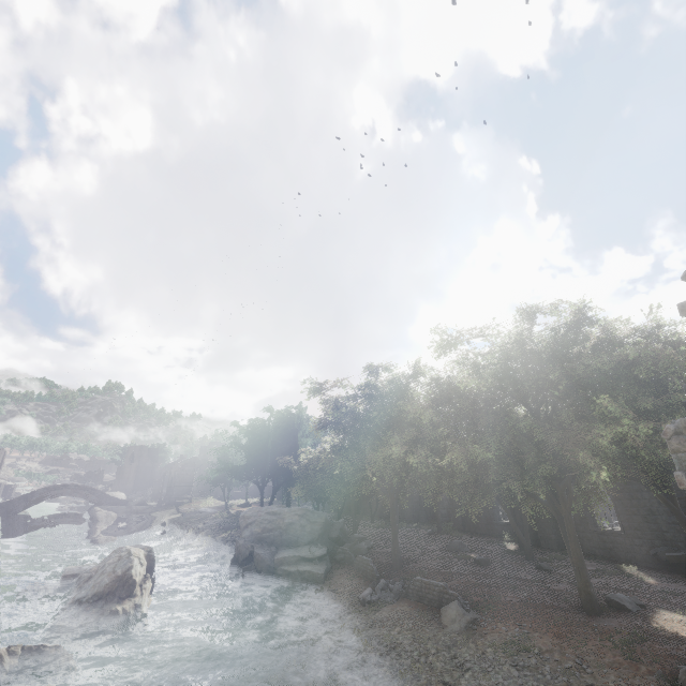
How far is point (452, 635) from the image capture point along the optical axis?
12.7 m

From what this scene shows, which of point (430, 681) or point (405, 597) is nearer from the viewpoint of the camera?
point (430, 681)

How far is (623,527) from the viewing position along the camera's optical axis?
70.0 ft

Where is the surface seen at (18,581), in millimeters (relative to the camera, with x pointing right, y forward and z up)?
(-22806, 24125, -16774)

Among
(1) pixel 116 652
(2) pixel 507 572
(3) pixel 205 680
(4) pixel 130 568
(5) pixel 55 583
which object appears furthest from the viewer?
(5) pixel 55 583

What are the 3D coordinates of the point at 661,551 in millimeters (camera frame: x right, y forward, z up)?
(17664, 19000, -11548)

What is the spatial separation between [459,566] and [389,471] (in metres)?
7.08

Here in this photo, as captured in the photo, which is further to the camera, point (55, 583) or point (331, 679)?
point (55, 583)

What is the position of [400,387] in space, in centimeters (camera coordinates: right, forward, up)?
(366, 2188, -284)

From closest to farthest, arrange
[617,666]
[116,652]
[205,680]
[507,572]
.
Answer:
[617,666], [205,680], [116,652], [507,572]

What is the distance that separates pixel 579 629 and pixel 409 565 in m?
9.76

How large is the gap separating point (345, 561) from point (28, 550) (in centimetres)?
3171

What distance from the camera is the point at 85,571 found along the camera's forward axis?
20422 mm

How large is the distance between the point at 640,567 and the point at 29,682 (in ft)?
95.6

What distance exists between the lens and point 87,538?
37781 mm

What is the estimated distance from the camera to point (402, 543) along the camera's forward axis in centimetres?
2528

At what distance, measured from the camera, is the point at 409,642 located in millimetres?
12695

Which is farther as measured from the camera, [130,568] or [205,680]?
[130,568]

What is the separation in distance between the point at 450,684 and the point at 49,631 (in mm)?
16470

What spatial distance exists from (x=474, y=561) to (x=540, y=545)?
9.70 meters

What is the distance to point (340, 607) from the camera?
1661 centimetres

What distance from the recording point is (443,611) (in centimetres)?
1366

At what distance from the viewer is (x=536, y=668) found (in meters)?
10.3
